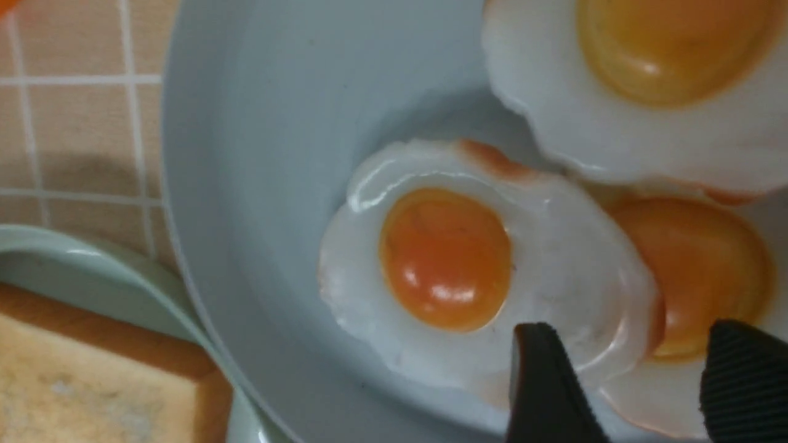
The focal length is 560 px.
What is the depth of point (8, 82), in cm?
19.5
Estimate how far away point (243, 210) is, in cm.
16.8
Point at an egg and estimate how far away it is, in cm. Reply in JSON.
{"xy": [471, 248], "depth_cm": 13.1}
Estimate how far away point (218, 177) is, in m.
0.168
